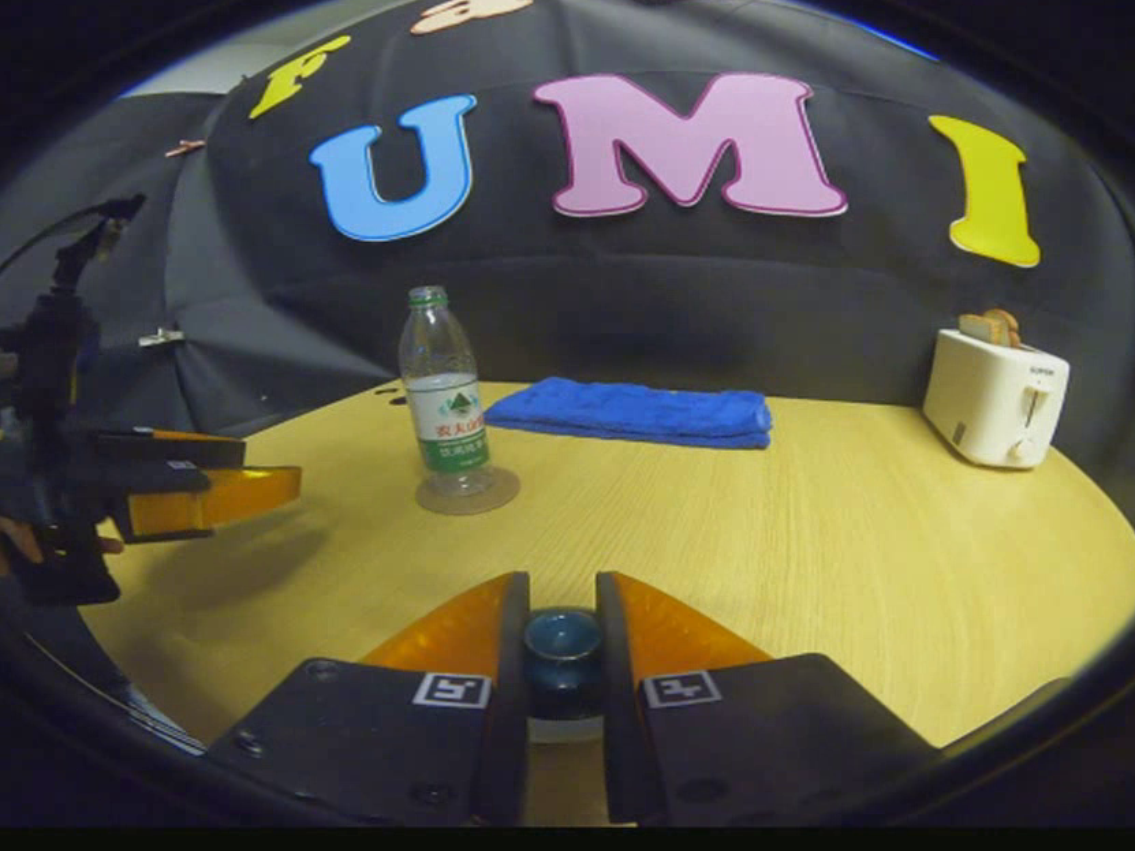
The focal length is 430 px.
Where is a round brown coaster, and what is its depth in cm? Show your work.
Pixel: (475, 503)
Edge pixels: (418, 504), (519, 484)
Size in pixels = sqrt((519 - 418)^2 + (504 - 484)^2) = 103 px
Physical size: about 10.4 cm
Distance = focal length * physical size / size in pixels = 430 * 10.4 / 103 = 43.4 cm
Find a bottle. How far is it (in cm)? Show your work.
Pixel: (439, 370)
Edge pixels: (407, 398), (477, 384)
Size in pixels = sqrt((477 - 407)^2 + (398 - 384)^2) = 71 px
Physical size: about 6.3 cm
Distance = focal length * physical size / size in pixels = 430 * 6.3 / 71 = 38.2 cm
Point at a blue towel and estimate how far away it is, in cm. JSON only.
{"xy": [615, 411], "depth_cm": 55.9}
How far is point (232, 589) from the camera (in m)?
0.264
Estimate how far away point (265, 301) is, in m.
0.762
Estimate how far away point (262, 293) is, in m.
0.756
